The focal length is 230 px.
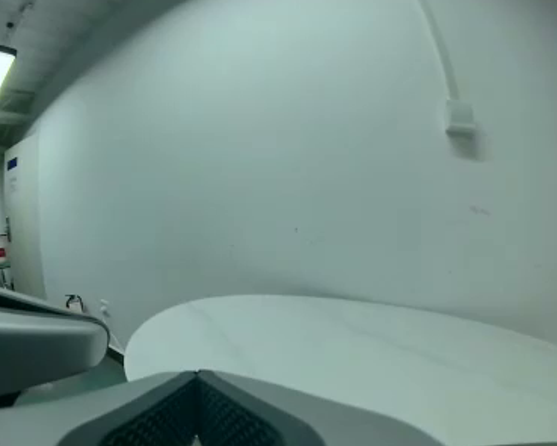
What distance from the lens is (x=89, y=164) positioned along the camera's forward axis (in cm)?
115.3

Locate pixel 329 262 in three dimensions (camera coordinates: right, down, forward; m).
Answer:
(0.171, 0.125, 0.770)

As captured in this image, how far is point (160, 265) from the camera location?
0.98 metres

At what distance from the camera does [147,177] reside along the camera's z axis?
0.99 meters

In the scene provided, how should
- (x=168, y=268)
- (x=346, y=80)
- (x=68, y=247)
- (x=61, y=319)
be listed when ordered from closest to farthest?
(x=61, y=319) → (x=346, y=80) → (x=168, y=268) → (x=68, y=247)

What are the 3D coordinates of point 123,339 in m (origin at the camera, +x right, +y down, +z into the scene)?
(-0.950, 0.730, 1.080)

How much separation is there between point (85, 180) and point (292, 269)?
1441 mm

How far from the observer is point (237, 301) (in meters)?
0.65

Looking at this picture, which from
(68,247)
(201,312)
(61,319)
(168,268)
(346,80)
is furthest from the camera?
(68,247)

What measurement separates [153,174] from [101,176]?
1.557 feet

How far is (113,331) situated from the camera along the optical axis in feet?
3.64

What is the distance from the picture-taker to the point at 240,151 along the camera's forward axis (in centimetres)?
85.7

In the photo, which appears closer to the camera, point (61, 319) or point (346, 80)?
point (61, 319)

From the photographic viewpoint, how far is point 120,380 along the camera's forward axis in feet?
3.16

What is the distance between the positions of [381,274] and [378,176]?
0.977 feet

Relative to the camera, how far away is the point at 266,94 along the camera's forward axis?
2.709ft

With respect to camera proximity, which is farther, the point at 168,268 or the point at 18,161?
the point at 18,161

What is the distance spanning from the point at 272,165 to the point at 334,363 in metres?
0.65

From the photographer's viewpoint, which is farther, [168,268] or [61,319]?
[168,268]

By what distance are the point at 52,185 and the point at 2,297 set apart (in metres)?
2.22

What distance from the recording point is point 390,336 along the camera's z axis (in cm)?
50.6

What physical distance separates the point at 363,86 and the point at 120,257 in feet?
4.50

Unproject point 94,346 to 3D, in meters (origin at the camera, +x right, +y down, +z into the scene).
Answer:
(-0.086, 0.059, 0.075)
